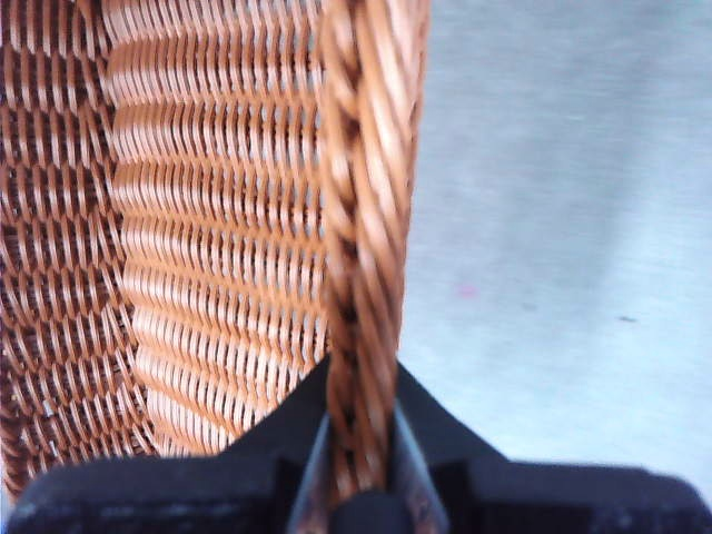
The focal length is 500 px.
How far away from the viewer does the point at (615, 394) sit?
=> 0.297 meters.
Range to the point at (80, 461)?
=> 0.220 meters.
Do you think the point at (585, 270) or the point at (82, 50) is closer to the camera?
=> The point at (82, 50).
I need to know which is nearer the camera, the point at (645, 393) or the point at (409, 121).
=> The point at (409, 121).
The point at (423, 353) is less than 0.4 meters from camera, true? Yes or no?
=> Yes.
